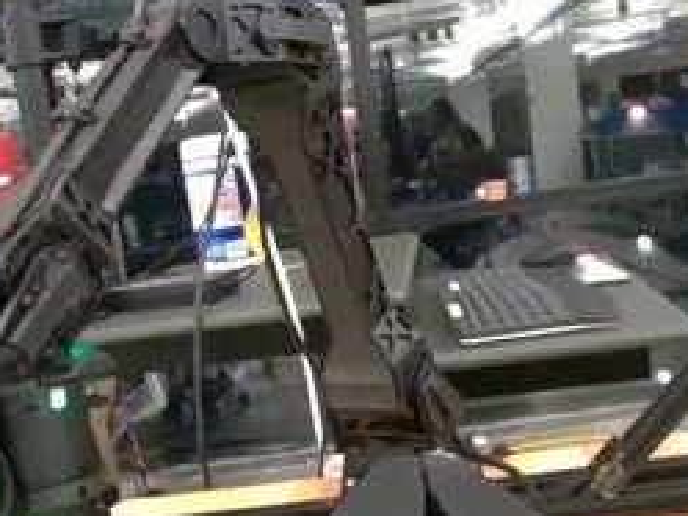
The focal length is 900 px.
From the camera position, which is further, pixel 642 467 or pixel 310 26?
pixel 642 467

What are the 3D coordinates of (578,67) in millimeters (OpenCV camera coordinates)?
(860, -692, 3380)

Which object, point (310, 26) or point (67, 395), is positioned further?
point (310, 26)

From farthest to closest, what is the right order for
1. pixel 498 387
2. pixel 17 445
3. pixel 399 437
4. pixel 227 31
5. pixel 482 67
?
pixel 482 67
pixel 498 387
pixel 399 437
pixel 227 31
pixel 17 445

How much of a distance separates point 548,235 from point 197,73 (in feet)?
9.835

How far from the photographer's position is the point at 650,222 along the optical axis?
11.171 feet

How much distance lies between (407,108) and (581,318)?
2.441 metres

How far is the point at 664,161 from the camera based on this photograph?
11.127ft

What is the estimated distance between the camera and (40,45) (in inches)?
42.68

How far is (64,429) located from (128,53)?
21.0 centimetres

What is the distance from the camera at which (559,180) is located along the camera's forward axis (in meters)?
3.402

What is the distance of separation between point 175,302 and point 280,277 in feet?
0.524

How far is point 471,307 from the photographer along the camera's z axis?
1.154 meters

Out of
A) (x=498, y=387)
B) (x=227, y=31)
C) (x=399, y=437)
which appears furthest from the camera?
(x=498, y=387)

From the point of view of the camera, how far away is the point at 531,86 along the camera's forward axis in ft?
11.114

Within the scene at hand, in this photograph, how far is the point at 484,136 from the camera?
3.398 metres

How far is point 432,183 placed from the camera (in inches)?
133.81

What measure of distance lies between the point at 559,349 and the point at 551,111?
2551mm

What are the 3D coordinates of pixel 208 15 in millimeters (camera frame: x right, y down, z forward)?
(-79, -140, 537)

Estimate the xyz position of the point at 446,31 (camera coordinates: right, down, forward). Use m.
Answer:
(0.371, -0.819, 3.377)

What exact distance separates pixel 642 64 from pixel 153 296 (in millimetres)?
2718

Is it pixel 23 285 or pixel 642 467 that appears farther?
pixel 642 467

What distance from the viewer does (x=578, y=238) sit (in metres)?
3.408
